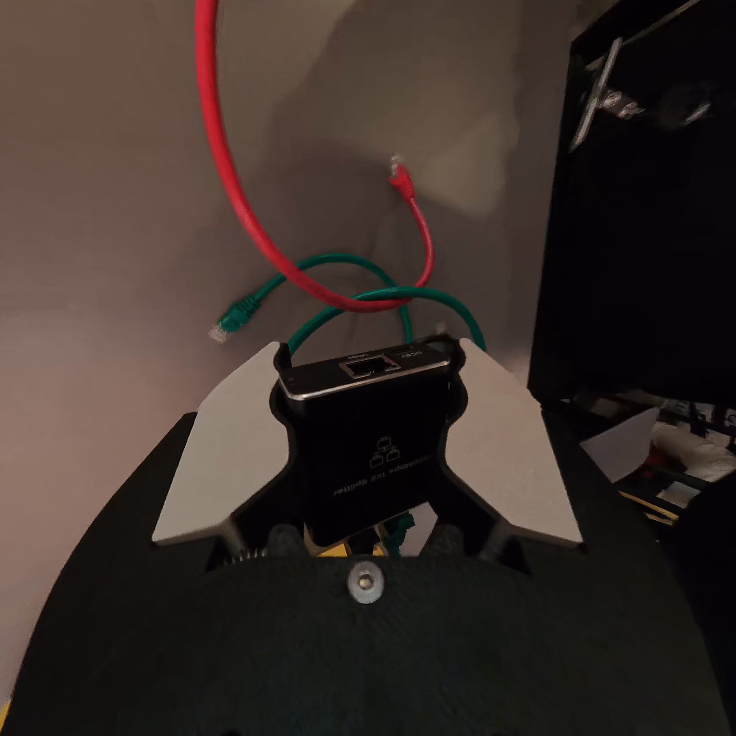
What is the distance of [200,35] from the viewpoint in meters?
0.120

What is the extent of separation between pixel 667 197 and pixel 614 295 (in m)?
0.091

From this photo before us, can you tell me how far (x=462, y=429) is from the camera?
8.1 cm

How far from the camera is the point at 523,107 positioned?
271 mm

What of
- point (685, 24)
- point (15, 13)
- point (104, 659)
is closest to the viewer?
point (104, 659)

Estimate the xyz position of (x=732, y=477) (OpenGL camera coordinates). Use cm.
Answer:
(32.2, -9.7, -27.3)

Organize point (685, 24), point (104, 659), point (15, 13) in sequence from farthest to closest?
1. point (685, 24)
2. point (15, 13)
3. point (104, 659)

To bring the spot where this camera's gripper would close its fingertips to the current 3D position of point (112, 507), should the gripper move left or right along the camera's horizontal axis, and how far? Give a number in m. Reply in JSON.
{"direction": "left", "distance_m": 0.053}

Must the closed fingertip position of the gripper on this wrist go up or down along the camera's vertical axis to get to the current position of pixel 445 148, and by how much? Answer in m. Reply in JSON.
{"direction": "up", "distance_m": 0.168}

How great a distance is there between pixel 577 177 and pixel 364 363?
0.355 metres

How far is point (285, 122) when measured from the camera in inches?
7.91

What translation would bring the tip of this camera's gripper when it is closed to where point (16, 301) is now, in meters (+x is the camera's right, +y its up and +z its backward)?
(-0.193, 0.026, -0.027)

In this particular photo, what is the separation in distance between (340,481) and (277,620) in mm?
51

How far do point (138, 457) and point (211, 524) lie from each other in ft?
0.667

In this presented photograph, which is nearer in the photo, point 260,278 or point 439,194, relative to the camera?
point 260,278

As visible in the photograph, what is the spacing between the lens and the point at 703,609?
22.2 cm

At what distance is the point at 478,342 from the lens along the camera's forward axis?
0.234 metres

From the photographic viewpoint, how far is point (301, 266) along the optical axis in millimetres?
222

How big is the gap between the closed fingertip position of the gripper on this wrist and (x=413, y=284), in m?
0.147

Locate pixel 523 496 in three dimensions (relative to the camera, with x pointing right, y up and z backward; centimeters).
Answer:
(3.3, -2.7, -6.5)

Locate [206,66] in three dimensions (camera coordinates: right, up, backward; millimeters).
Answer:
(-62, 115, -118)

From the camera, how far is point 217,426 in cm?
8.3

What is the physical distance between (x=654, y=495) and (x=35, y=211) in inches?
74.29

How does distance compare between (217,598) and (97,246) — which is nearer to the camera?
(217,598)

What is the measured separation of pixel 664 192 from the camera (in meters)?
0.268

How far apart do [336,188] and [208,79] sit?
0.116 metres

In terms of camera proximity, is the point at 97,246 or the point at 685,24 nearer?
the point at 97,246
